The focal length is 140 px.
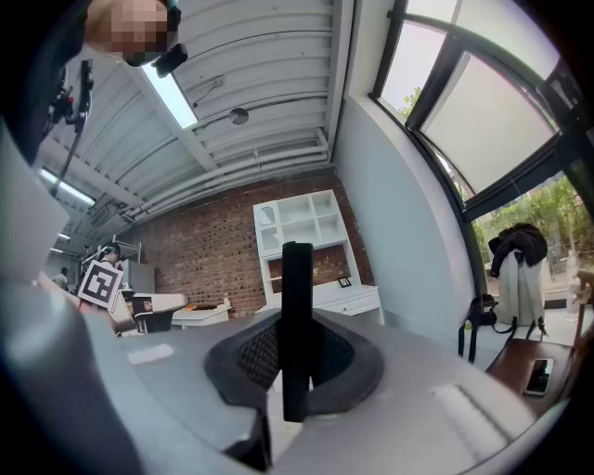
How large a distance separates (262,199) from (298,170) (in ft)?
2.452

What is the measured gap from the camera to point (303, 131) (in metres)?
1.766

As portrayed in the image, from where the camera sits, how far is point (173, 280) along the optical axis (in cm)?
171.1

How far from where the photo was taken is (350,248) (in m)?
1.440

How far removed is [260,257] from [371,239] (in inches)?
50.68

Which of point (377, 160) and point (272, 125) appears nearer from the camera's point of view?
point (377, 160)

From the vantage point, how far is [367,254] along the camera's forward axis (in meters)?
1.705

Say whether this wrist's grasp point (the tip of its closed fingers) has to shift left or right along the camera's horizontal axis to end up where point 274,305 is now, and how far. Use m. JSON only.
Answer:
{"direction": "left", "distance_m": 0.207}

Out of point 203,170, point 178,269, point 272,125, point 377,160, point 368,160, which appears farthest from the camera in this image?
point 203,170

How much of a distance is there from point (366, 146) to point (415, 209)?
807 millimetres

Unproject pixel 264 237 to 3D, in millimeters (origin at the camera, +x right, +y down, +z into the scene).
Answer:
(-363, 12, 1510)

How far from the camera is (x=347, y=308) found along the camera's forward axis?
0.954 metres

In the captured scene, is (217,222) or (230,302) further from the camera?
(217,222)

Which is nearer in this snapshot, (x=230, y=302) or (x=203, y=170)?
(x=230, y=302)

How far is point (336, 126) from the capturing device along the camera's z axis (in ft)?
5.087

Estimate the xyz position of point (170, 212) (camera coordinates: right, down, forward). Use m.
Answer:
(-2.341, -0.444, 2.045)

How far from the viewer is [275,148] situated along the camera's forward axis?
1962mm

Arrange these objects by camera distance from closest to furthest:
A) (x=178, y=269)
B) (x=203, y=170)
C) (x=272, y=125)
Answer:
(x=272, y=125) < (x=178, y=269) < (x=203, y=170)

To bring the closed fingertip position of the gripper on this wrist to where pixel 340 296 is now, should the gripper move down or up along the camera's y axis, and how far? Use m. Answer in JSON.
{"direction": "down", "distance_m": 0.433}

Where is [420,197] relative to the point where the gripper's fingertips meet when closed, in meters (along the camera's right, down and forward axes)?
(0.825, -0.316, 0.623)

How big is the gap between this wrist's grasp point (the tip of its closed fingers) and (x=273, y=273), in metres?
1.663

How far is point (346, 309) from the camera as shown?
952mm

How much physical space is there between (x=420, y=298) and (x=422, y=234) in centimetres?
52.1

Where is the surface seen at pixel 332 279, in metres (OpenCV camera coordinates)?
(0.437, 0.526, 1.647)

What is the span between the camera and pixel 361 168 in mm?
1385

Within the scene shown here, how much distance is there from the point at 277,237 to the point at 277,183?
3.278 feet

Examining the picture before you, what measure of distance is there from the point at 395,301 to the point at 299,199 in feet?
5.157
